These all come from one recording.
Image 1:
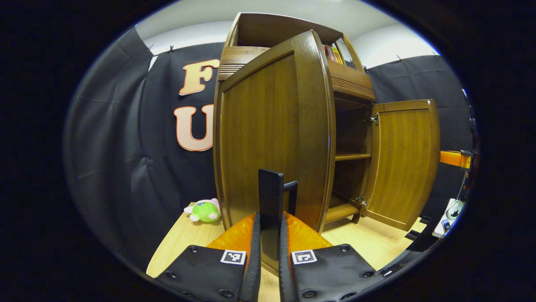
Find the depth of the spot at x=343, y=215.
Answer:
452 mm.
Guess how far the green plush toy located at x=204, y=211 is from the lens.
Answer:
540 mm.
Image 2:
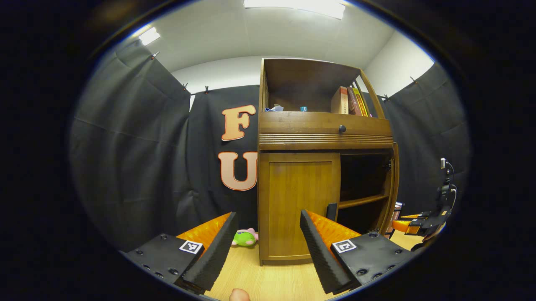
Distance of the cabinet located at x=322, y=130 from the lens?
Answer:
424 mm.
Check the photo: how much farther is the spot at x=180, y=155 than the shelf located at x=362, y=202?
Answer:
418 mm.
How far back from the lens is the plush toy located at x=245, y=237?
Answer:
607 mm.
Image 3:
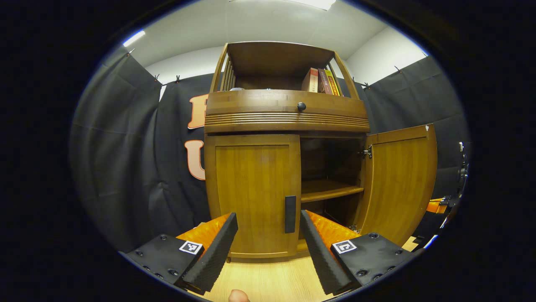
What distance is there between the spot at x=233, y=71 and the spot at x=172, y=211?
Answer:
1185 mm.
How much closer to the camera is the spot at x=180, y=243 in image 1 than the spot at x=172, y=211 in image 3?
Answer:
378 mm.
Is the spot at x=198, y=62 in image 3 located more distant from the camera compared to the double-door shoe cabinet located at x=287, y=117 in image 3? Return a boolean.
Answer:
True
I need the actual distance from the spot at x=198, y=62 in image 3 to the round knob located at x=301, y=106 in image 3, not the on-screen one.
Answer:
1950 mm.
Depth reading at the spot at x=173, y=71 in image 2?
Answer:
1927 mm.
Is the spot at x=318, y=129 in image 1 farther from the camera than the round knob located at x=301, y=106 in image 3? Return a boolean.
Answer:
False
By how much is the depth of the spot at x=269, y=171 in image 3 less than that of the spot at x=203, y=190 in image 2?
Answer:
532 mm.
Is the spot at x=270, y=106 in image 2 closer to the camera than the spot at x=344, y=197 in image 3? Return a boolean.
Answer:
False
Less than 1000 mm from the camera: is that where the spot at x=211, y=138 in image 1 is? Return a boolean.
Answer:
True
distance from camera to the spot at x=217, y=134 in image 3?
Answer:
363 mm.
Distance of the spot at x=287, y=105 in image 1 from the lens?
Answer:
173 mm.
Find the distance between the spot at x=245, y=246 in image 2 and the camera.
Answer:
601 mm.
